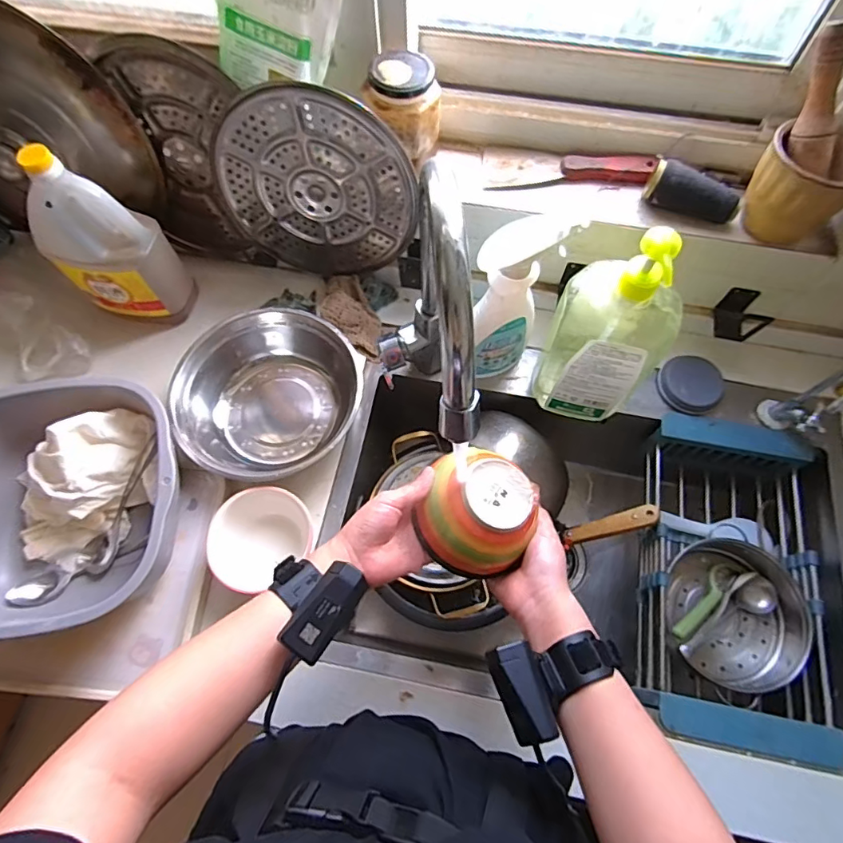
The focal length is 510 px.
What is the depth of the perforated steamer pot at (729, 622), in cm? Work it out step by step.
Edges: (734, 537), (734, 693)
Actual size ≈ 19.3 cm
Apparent size = 693 - 537 = 156 px
Distance = focal length × actual size / apparent size = 510 × 19.3 / 156 = 63.1 cm
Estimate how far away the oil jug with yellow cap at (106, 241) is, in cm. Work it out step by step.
Edges: (17, 162), (193, 283)
Actual size ≈ 26.4 cm
Apparent size = √((193 - 17)² + (283 - 162)²) = 214 px
Distance = focal length × actual size / apparent size = 510 × 26.4 / 214 = 62.9 cm
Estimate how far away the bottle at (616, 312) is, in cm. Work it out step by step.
Edges: (651, 227), (588, 421)
Actual size ≈ 22.3 cm
Apparent size = √((651 - 588)² + (421 - 227)²) = 204 px
Distance = focal length × actual size / apparent size = 510 × 22.3 / 204 = 55.8 cm
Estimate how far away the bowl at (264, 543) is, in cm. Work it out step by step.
Edges: (255, 487), (255, 595)
Actual size ≈ 12.5 cm
Apparent size = 595 - 487 = 108 px
Distance = focal length × actual size / apparent size = 510 × 12.5 / 108 = 59.0 cm
